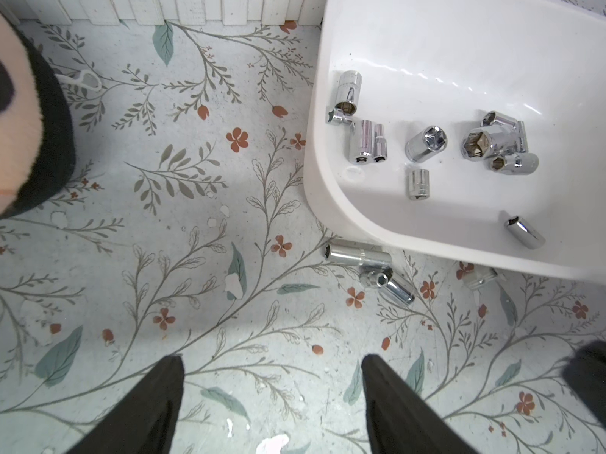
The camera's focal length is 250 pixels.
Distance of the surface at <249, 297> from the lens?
16.6 centimetres
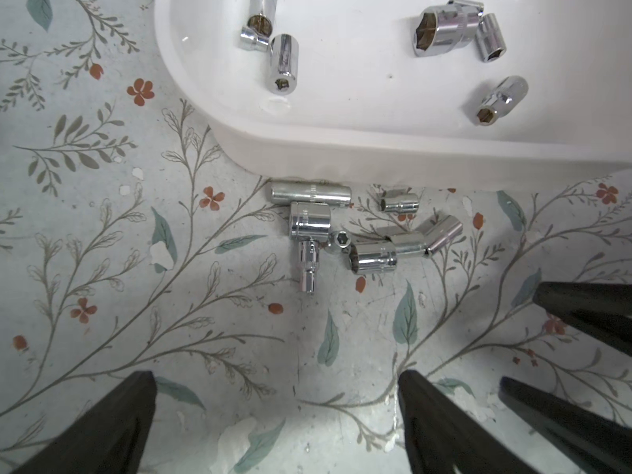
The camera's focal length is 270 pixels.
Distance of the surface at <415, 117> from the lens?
17.0 centimetres
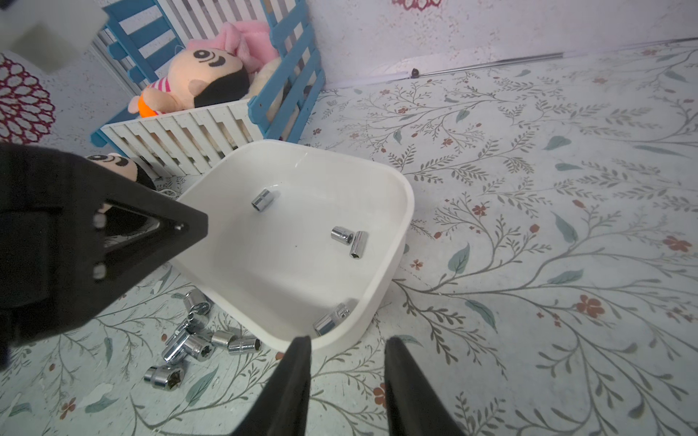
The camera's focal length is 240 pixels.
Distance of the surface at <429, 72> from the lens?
48.9 centimetres
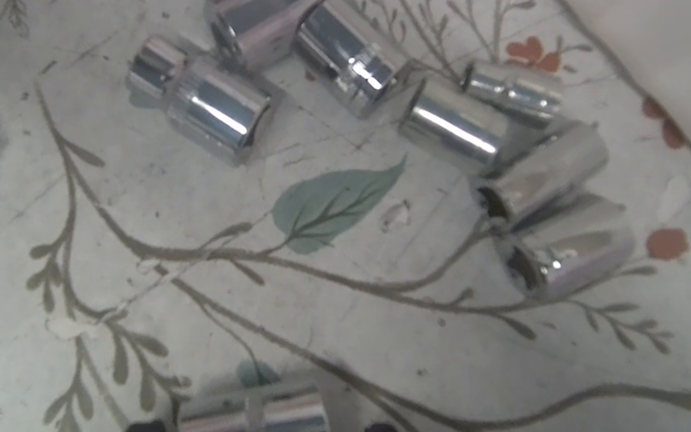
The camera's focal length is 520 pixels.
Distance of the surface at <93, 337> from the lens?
10.2 centimetres
